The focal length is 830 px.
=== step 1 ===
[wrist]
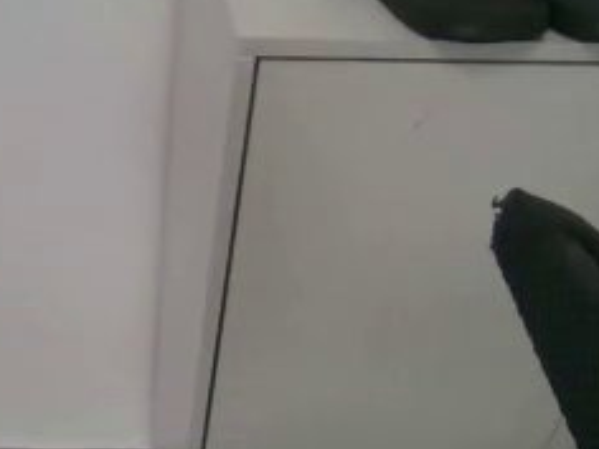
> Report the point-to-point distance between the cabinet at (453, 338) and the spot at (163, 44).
316 mm
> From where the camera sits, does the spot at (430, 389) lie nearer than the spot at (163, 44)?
yep
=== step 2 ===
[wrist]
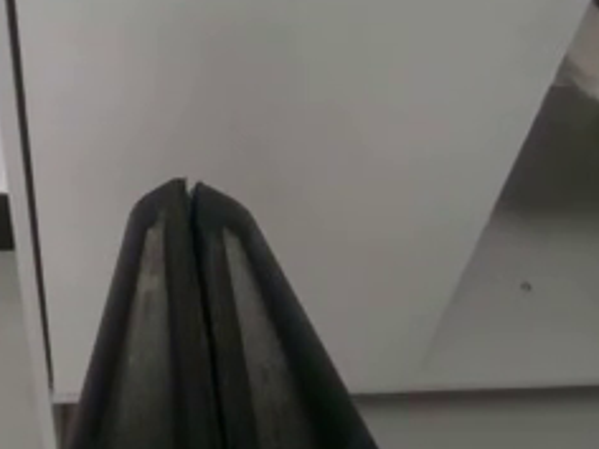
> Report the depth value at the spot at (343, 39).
346 mm
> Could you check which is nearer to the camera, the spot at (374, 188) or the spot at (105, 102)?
the spot at (105, 102)
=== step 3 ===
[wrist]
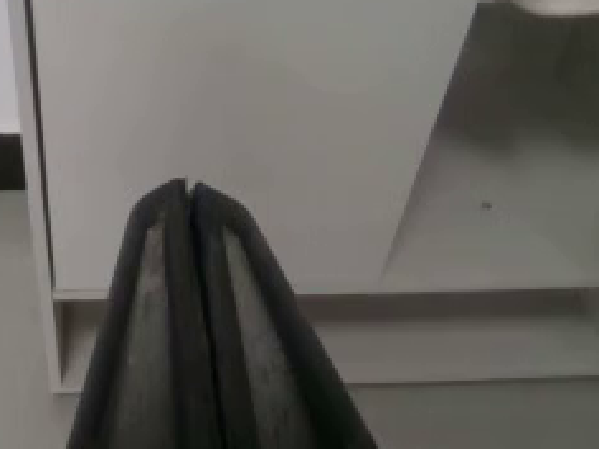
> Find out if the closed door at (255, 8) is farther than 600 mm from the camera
nope
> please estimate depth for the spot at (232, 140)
490 mm
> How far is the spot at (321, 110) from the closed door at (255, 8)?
81 mm
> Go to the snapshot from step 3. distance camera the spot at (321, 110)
488 mm
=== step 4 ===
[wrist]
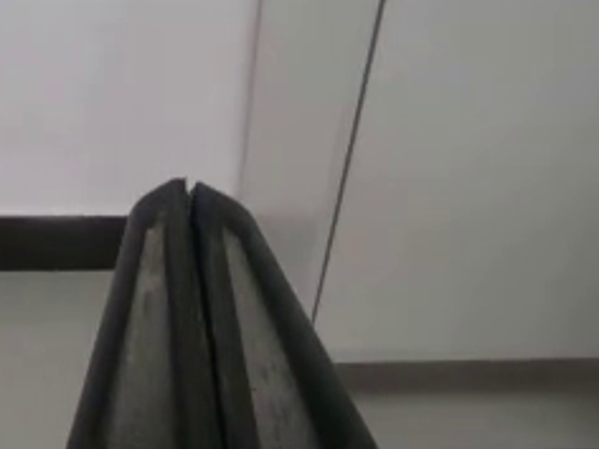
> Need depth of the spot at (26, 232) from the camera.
783 mm
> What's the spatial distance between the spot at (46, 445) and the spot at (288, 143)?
326 mm
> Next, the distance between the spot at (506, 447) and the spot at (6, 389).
447 mm
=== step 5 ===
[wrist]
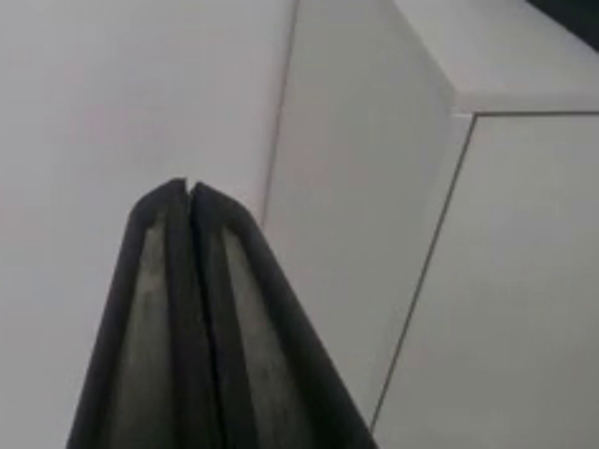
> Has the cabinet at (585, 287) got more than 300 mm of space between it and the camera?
yep
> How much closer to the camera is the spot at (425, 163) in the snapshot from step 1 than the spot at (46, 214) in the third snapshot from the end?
71 mm
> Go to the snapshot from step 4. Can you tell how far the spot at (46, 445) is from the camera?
676 mm
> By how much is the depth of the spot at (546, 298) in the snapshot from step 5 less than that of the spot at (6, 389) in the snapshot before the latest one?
277 mm
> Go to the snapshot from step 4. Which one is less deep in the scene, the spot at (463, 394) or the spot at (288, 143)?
the spot at (288, 143)
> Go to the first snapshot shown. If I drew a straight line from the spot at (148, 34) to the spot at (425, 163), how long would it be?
305 mm
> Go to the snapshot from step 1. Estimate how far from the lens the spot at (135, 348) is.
845 mm
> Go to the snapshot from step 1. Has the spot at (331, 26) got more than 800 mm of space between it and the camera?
nope
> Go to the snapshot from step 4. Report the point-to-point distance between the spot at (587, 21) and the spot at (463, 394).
392 mm
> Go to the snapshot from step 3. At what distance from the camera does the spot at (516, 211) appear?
687 mm
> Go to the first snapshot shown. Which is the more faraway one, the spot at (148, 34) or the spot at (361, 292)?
the spot at (148, 34)
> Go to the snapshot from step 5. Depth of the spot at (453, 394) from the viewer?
466 mm
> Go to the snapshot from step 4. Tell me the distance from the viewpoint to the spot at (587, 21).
498 mm
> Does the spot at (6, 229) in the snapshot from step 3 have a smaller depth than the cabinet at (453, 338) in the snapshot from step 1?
nope
